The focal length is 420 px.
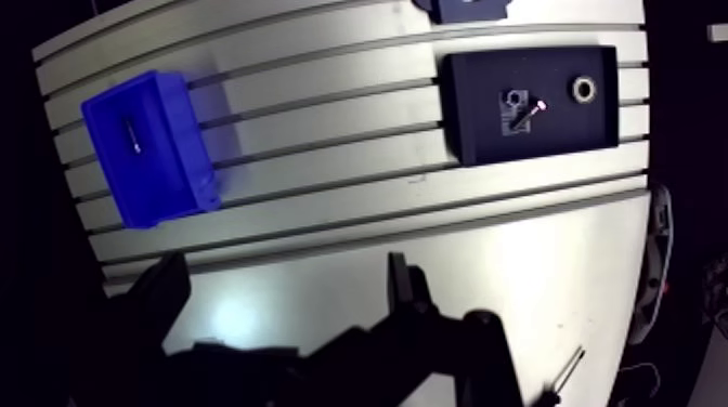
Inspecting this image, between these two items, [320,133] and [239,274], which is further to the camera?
[239,274]

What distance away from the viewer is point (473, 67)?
16.76 inches

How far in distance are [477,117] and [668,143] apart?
5.069 ft

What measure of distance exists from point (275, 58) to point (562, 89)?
1.090 feet

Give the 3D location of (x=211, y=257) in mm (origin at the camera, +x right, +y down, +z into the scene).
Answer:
(-192, 55, 515)

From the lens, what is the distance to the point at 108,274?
521mm

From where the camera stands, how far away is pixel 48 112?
0.428 metres

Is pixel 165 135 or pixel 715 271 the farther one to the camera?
pixel 715 271

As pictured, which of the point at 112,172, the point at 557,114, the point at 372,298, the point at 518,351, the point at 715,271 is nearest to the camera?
the point at 112,172

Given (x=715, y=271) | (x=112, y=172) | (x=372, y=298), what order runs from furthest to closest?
1. (x=715, y=271)
2. (x=372, y=298)
3. (x=112, y=172)

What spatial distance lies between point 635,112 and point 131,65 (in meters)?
0.638

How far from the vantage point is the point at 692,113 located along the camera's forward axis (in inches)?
53.32

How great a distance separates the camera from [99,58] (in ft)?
1.340

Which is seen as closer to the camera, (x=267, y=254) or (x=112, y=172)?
(x=112, y=172)

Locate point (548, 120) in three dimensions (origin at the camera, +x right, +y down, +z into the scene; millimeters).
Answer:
(224, -112, 448)

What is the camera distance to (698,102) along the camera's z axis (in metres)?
1.336

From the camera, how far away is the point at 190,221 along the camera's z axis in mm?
493

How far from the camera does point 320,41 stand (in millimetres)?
417

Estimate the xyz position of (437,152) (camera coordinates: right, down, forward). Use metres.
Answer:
(0.089, -0.072, 0.467)

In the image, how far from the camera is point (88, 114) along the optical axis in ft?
1.188

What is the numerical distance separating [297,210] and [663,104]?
1647mm

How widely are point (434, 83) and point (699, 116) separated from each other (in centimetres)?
172.9

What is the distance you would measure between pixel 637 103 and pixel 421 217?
0.336m
